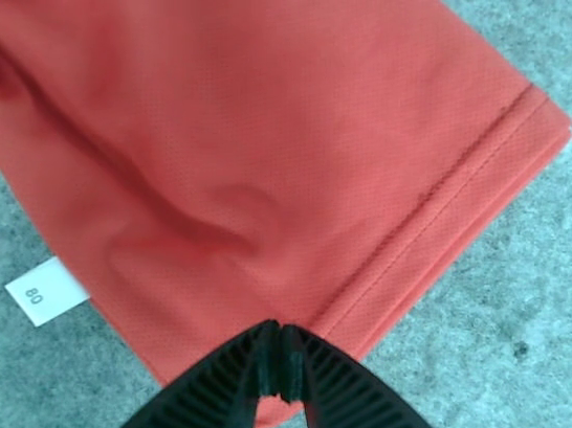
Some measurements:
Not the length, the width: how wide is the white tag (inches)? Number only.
0.8
